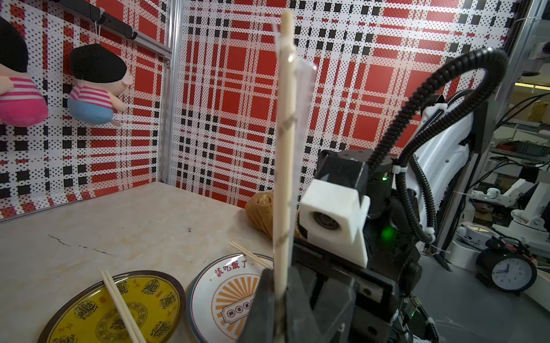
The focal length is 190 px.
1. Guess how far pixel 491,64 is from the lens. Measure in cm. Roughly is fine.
11
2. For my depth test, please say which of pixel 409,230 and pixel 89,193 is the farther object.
pixel 89,193
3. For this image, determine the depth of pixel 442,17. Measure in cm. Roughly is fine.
53
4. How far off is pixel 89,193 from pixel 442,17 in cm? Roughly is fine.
111
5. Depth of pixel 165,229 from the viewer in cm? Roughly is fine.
47
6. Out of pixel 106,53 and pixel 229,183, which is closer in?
pixel 106,53
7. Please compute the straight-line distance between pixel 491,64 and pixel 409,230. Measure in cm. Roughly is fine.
18
